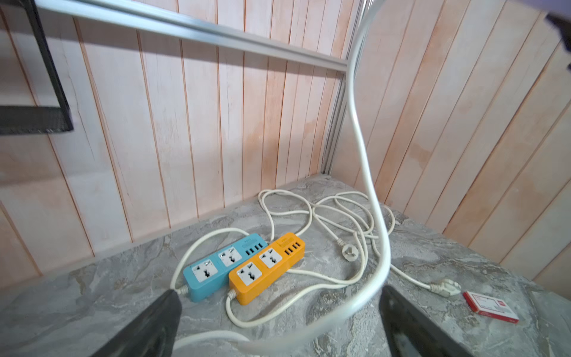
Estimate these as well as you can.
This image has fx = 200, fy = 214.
the white plug seen at (447,288) camera depth - 0.394 m
the orange plastic power strip seen at (254,274) longest dimension - 0.157 m
range to the orange plastic power strip seen at (254,274) - 0.348 m
the blue power strip seen at (205,274) camera distance - 0.344 m
